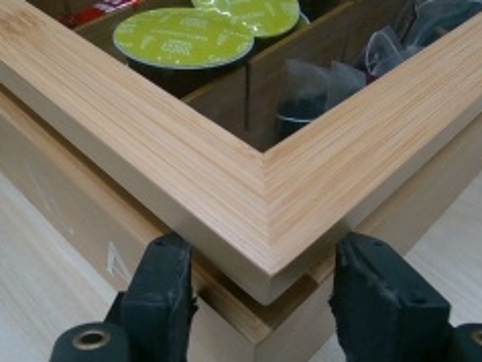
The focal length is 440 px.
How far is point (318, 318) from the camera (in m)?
0.125
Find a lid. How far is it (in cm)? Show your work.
Pixel: (179, 37)
Edges: (114, 38), (253, 38)
Apparent size = 253 − 114 = 139 px
Real size ≈ 5.3 cm
Distance = focal length × real size / apparent size = 440 × 5.3 / 139 = 16.8 cm
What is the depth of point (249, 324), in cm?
9.1
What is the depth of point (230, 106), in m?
0.175
